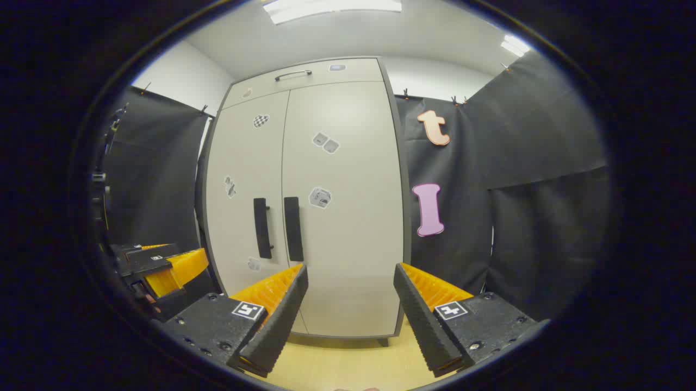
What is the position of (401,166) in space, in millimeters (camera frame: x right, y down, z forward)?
(107, -77, 342)

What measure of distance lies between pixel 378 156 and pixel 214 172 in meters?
0.428

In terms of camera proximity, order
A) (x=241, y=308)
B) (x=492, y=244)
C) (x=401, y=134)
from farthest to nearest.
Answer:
1. (x=492, y=244)
2. (x=401, y=134)
3. (x=241, y=308)

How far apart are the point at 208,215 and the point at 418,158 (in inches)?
39.04

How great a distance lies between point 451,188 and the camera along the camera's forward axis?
873mm

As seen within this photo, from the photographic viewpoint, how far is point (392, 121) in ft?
1.137

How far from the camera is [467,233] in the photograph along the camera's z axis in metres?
0.852

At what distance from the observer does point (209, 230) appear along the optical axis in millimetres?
363

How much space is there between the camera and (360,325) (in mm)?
344

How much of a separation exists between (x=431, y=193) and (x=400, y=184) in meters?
0.638

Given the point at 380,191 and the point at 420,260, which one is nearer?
the point at 380,191

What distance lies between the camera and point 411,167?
89.6cm

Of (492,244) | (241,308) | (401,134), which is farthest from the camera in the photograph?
(492,244)

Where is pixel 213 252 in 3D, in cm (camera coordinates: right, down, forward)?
(-39.3, 17.5, 36.8)

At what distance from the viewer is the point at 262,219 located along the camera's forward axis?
33.2cm

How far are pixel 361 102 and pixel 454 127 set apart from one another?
884 mm

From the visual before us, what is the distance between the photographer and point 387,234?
0.343m

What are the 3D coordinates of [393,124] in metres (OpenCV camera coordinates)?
(0.099, -0.191, 0.347)

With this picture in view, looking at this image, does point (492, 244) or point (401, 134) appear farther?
point (492, 244)

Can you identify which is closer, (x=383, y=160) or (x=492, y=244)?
(x=383, y=160)

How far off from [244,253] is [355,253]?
0.921 ft

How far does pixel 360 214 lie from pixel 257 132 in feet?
1.124

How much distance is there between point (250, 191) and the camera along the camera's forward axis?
0.364m
